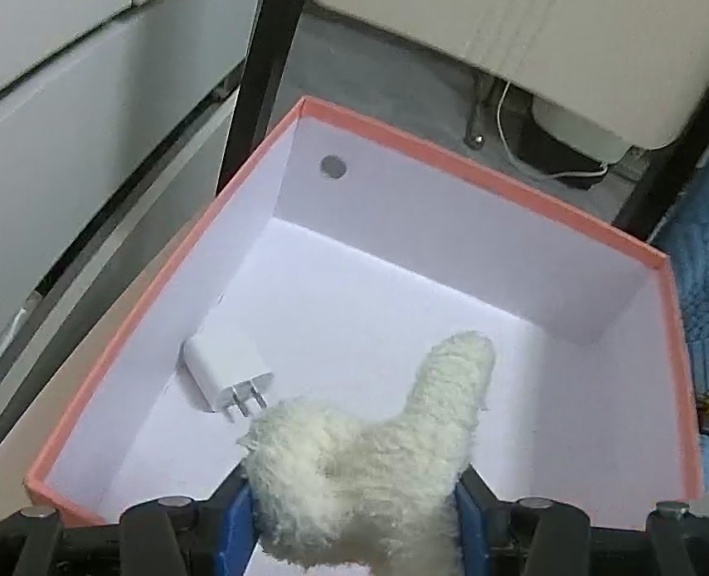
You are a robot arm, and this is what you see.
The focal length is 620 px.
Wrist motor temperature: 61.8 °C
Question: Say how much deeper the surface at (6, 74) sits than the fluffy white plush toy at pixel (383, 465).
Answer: 8.1 inches more distance.

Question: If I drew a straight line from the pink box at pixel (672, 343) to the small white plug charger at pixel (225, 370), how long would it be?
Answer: Roughly 11.7 inches.

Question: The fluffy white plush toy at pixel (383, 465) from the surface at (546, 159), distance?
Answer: ~59.0 inches

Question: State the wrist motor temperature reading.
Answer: 61.8 °C

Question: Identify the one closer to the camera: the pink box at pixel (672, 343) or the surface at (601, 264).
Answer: Should be the pink box at pixel (672, 343).

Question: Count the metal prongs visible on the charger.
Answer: Two prongs

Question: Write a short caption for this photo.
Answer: A gripper holds a fluffy cream-white plush item over an open box with a white plug charger inside.

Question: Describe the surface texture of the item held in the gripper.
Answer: It is soft and fluffy, with a fuzzy, fur-like surface.

